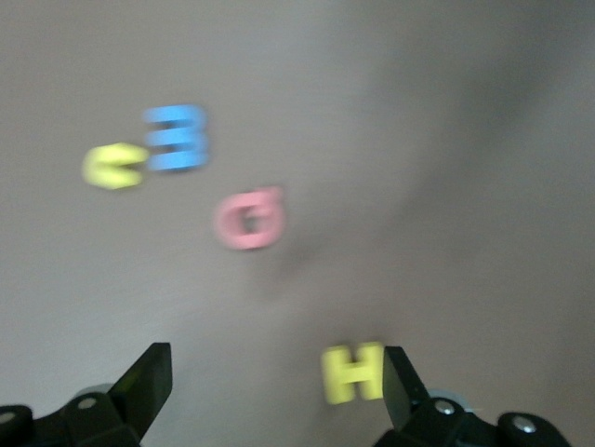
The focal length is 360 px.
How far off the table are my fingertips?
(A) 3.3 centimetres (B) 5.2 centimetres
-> B
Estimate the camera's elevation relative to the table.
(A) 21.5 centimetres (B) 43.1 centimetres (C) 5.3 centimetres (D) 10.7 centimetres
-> A
